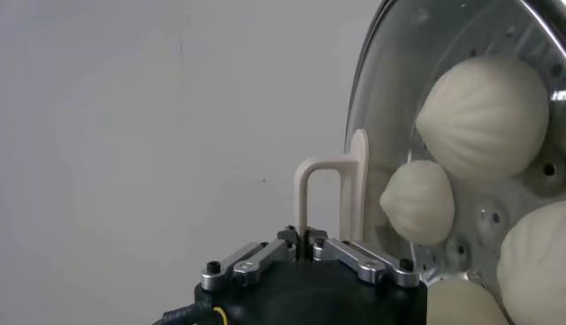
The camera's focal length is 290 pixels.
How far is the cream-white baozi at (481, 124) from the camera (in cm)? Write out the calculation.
Real size ≈ 7.5 cm
Endpoints: (455, 176), (516, 59)
Apparent size = √((516 - 455)² + (176 - 59)²) = 132 px
Depth = focal length · real size / apparent size = 290 · 7.5 / 132 = 16.5 cm
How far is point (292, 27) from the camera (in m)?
0.473
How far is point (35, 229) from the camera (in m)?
0.505
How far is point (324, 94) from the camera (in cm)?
48.6
